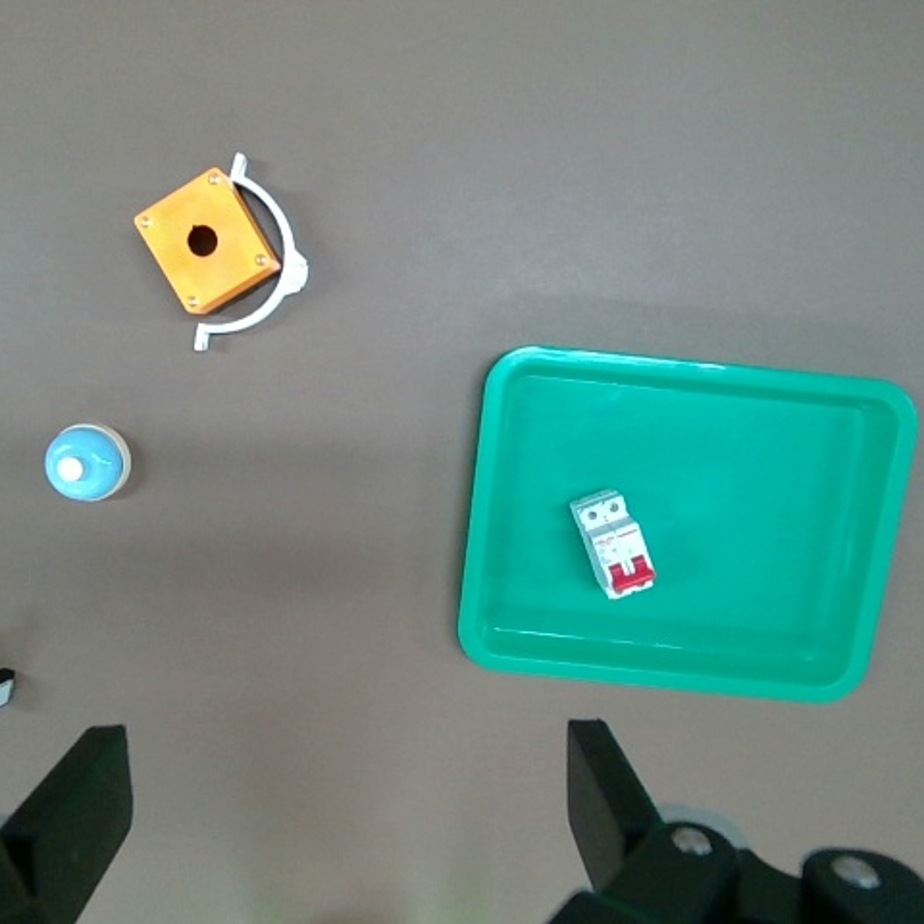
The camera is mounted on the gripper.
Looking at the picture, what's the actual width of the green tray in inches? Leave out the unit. 12.8
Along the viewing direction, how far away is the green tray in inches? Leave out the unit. 23.4
